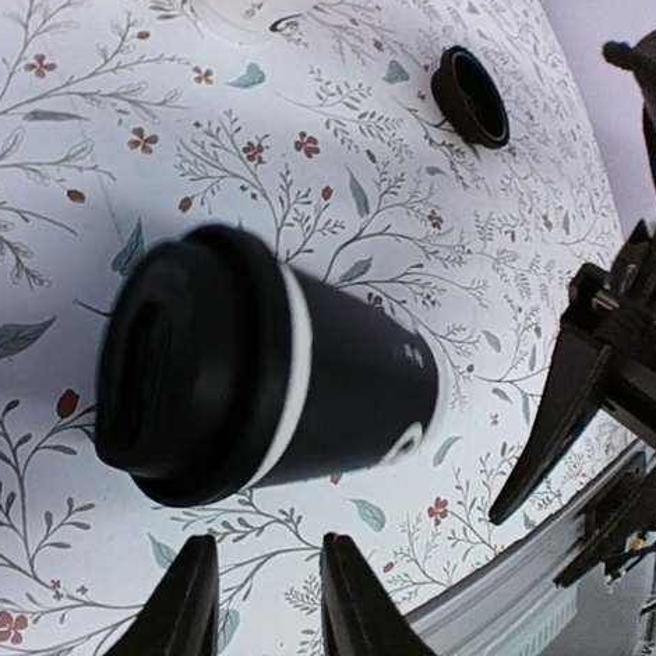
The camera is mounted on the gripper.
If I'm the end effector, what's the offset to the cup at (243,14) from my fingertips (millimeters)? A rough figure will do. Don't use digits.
Fifteen millimetres left, one hundred thirty-seven millimetres up and two hundred four millimetres forward
